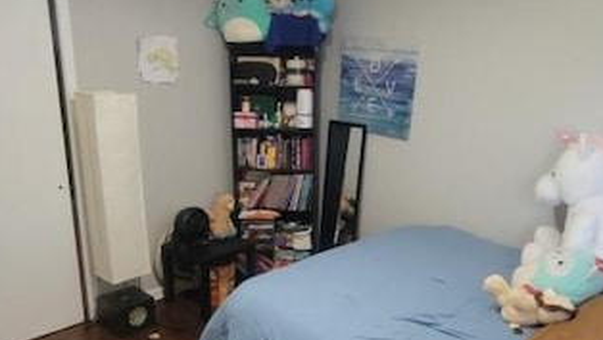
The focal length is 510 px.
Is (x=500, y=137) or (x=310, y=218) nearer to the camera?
(x=500, y=137)

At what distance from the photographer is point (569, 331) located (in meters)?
1.59

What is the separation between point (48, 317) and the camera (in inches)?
118

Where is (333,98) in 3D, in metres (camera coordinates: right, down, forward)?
(0.23, -0.48, 3.45)

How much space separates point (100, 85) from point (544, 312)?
253cm

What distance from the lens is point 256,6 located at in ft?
10.4

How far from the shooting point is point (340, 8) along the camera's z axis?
10.9ft

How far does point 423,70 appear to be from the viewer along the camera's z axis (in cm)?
289

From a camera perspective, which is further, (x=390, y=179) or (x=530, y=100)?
(x=390, y=179)

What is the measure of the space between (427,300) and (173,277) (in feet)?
6.39

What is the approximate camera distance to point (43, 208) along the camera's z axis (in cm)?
290

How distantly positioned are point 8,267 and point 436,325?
2277 mm

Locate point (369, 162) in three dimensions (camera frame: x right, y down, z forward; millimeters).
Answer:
(460, -46, 3281)

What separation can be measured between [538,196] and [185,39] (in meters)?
2.25

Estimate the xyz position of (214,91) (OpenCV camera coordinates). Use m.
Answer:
(-0.55, -0.51, 3.42)

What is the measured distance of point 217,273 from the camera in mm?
3168

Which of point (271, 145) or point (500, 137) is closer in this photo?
point (500, 137)

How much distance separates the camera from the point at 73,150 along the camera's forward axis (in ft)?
9.68

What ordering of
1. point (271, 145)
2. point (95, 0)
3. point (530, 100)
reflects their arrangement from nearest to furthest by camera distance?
point (530, 100)
point (95, 0)
point (271, 145)

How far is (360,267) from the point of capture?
232 cm

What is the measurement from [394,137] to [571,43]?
3.75 ft

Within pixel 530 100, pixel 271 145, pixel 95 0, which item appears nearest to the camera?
pixel 530 100

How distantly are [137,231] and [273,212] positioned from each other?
2.97ft
